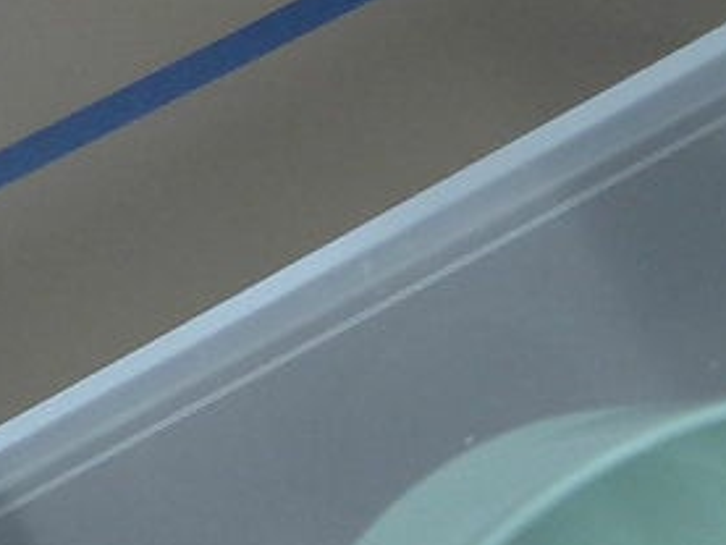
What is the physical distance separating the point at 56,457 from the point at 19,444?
0.324 feet

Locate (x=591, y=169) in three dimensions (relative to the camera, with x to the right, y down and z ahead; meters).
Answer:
(0.059, -0.027, 0.329)

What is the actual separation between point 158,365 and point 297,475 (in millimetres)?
108

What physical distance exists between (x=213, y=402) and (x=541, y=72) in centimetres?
12.5

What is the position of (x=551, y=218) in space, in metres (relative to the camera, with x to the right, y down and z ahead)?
(0.049, -0.014, 0.331)

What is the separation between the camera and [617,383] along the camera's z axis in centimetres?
33.0

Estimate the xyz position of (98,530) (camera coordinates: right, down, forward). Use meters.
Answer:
(-0.072, 0.071, 0.334)

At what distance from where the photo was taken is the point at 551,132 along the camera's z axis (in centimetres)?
22.9

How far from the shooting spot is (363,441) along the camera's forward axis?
332mm

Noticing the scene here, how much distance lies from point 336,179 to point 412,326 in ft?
0.14

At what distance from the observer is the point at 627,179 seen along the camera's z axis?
0.33 metres

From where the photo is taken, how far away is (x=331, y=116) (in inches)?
13.15

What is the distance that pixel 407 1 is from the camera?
334 mm

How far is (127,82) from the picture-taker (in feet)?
1.10

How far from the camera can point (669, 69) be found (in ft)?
0.76

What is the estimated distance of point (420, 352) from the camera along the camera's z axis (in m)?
0.33

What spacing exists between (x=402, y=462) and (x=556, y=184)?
3.29 inches

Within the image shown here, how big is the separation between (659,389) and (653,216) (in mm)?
44
